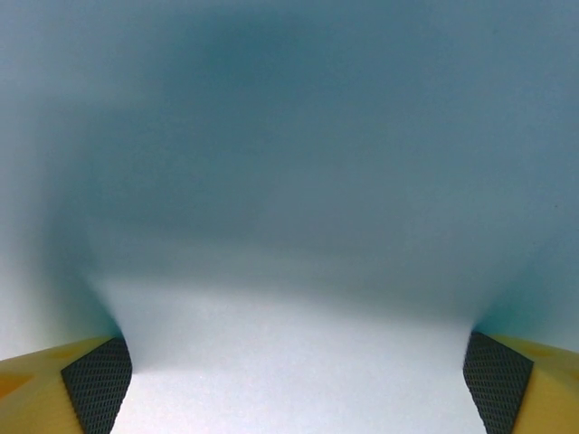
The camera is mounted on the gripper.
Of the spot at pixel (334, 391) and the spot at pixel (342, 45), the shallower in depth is the spot at pixel (342, 45).
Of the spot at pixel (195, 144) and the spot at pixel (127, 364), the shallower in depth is the spot at pixel (195, 144).
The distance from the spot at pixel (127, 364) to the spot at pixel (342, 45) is 92 millimetres.
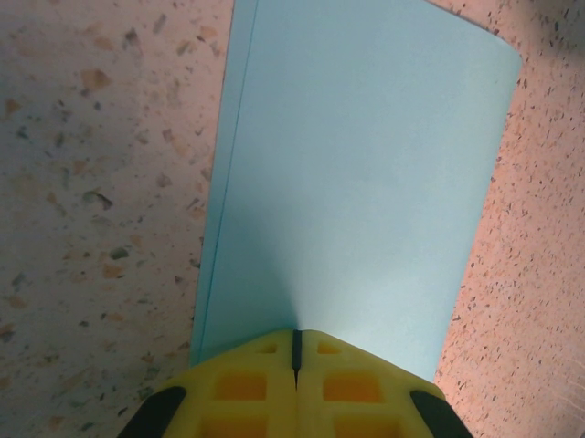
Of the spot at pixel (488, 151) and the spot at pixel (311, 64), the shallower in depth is the spot at pixel (311, 64).
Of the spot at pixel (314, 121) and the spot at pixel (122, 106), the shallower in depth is the spot at pixel (122, 106).
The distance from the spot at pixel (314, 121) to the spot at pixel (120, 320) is 58 millimetres.
